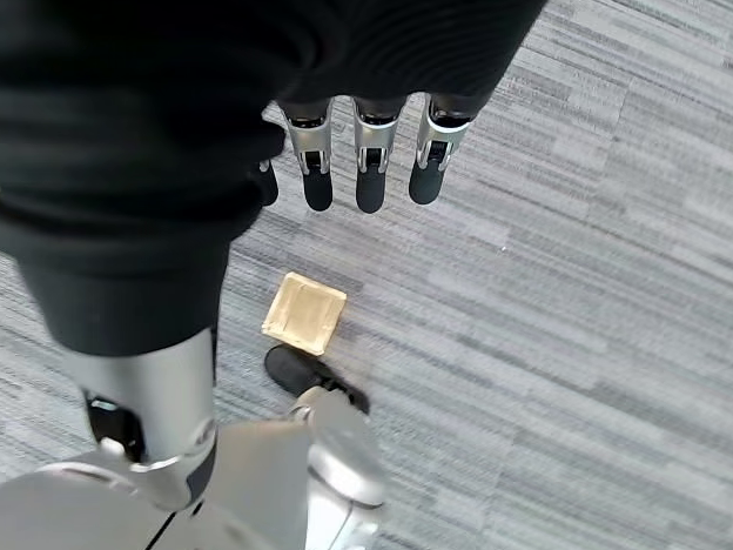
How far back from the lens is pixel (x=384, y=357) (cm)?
58.4
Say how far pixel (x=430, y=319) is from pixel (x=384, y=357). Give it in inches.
3.8
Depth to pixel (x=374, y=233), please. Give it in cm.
60.4
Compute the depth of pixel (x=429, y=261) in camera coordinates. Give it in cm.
61.0
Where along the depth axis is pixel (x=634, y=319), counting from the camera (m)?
0.633
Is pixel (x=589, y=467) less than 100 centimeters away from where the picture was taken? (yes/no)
yes
